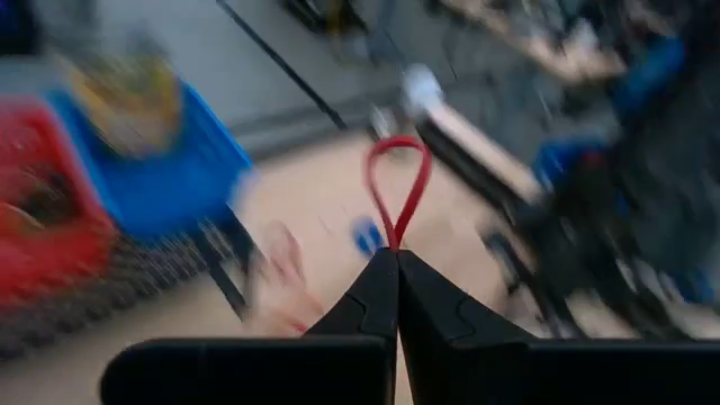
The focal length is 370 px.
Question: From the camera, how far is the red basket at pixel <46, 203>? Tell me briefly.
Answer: The depth is 29.4 cm.

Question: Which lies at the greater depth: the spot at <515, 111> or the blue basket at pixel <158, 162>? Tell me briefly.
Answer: Looks like the spot at <515, 111>.

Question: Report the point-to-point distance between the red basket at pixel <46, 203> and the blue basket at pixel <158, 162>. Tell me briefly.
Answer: About 9.6 cm, straight-line.

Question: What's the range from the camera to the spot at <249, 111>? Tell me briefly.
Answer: I'd say 205.5 cm.

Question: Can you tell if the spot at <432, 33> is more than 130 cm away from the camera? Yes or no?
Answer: Yes.

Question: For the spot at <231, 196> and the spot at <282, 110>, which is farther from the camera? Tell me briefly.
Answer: Looks like the spot at <282, 110>.

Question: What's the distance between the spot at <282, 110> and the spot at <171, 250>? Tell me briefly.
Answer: 195.2 cm

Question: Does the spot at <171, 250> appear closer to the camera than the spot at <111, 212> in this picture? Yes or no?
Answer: No.

